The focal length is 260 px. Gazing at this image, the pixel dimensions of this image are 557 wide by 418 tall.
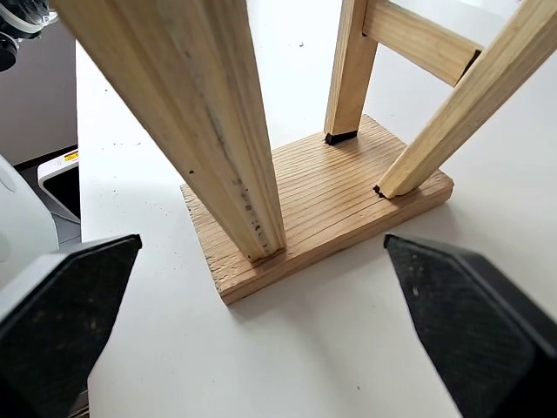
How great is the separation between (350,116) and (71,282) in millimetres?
273

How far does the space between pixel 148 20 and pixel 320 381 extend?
21.0 cm

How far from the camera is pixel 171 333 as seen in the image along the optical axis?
21.4 cm

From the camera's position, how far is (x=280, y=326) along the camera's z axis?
0.207m

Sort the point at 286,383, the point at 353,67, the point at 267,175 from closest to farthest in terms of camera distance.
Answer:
the point at 267,175, the point at 286,383, the point at 353,67

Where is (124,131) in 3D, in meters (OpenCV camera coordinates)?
(-0.210, -0.133, 0.378)

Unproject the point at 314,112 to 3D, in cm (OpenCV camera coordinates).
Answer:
(5.8, -15.2, 36.0)

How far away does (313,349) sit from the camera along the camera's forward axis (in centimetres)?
19.6

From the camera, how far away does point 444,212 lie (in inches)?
9.80

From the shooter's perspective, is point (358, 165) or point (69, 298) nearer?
point (69, 298)

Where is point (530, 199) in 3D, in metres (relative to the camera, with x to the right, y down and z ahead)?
(0.244, -0.023, 0.248)

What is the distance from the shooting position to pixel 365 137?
0.287 meters

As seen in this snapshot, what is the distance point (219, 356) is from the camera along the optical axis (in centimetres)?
20.0

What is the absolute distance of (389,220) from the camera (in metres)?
0.234

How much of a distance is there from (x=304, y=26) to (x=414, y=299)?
601 mm

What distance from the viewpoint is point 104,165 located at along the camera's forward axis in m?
0.340

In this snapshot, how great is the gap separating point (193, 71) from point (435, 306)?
0.095 meters

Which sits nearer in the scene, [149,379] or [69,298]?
[69,298]

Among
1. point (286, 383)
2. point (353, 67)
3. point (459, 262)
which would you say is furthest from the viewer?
point (353, 67)

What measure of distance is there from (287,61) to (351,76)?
253 millimetres

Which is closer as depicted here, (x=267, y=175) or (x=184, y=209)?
(x=267, y=175)

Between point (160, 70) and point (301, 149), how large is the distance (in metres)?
0.222

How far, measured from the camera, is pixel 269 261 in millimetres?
212
